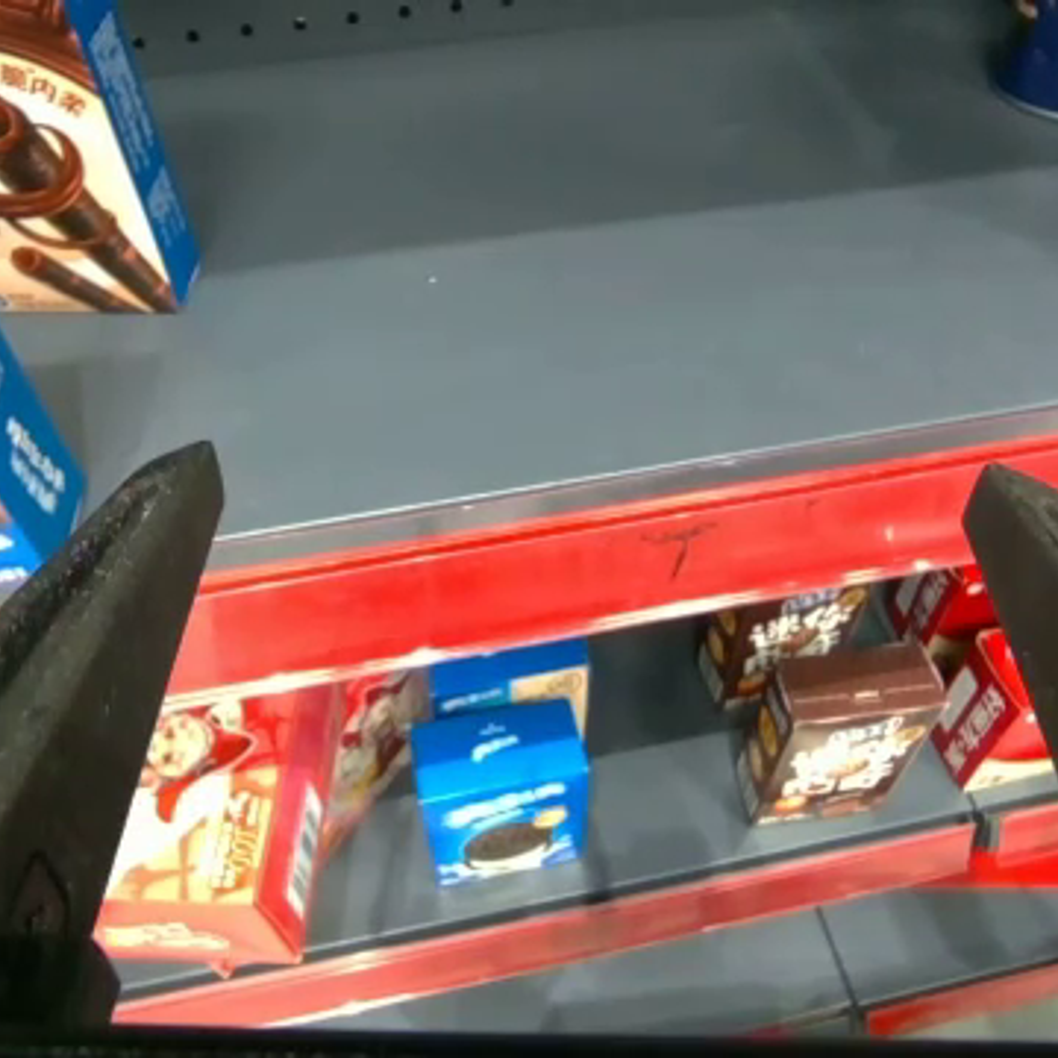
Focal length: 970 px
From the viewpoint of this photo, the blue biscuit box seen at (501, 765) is 54.2cm away.
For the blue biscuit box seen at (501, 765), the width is 9.6cm.
